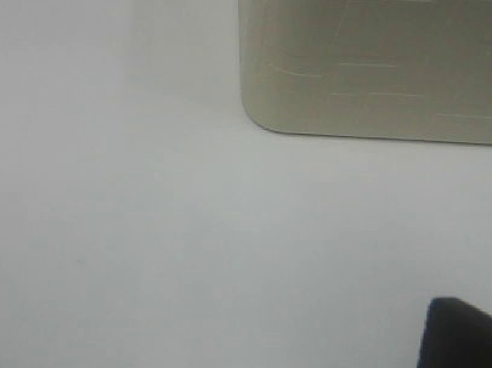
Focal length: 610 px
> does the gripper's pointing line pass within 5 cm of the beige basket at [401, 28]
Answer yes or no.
No.
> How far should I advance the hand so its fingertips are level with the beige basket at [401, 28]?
0.229 m.
